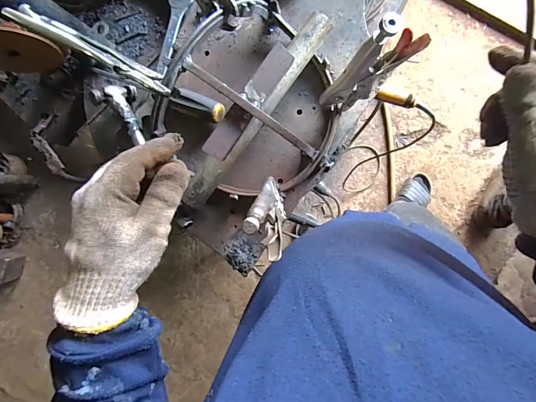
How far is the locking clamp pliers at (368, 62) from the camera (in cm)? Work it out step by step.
Opposite edges: (398, 15), (324, 109)
Real size parallel to the image plane ≈ 12.3 cm
Apparent size = √((398 - 324)² + (109 - 15)²) = 120 px
Focal length ≈ 340 px
Distance = focal length · real size / apparent size = 340 · 12.3 / 120 = 34.9 cm
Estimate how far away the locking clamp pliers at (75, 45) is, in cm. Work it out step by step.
Opposite edges: (3, 7), (171, 94)
Real size parallel to the image plane ≈ 20.1 cm
Apparent size = √((171 - 3)² + (94 - 7)²) = 189 px
Distance = focal length · real size / apparent size = 340 · 20.1 / 189 = 36.2 cm
